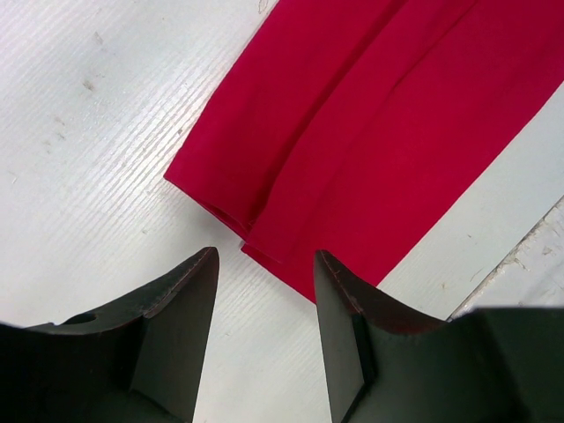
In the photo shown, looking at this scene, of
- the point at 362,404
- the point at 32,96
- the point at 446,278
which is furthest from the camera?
the point at 446,278

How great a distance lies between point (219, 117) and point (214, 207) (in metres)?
0.06

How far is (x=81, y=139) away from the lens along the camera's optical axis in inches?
8.85

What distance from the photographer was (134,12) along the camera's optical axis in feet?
0.71

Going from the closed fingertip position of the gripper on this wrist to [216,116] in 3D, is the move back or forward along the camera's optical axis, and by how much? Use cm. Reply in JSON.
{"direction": "forward", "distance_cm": 7.9}

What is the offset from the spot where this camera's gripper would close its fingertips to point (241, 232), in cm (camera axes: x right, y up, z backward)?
(-2.1, 0.6, -10.0)

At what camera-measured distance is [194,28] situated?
0.22m

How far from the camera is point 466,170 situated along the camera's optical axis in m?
0.27

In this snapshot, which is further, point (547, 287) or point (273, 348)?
point (547, 287)

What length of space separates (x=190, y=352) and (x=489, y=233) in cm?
27.9

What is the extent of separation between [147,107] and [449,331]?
0.23 meters

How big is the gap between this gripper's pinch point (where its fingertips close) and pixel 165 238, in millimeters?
123

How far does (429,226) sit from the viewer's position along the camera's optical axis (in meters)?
0.27

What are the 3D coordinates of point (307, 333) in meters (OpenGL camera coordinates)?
(0.024, -0.095, -0.281)

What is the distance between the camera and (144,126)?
0.23 meters

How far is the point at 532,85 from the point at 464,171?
0.08 m

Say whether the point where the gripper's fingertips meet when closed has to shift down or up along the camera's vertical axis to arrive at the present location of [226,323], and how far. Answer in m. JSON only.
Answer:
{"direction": "down", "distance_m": 0.066}

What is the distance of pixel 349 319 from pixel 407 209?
0.689 feet

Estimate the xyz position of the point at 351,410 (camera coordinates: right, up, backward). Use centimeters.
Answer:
(1.7, -4.5, -7.9)

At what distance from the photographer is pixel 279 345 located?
27.9 centimetres

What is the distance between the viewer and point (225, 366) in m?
0.27

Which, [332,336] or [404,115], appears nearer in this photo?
[332,336]

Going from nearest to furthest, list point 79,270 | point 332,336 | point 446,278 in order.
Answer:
point 332,336 < point 79,270 < point 446,278

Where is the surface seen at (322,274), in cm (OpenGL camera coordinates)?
(1.5, -2.0, -11.9)

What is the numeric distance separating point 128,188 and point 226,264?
0.09m

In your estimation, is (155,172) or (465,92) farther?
(465,92)

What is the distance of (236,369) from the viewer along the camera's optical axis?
0.908ft
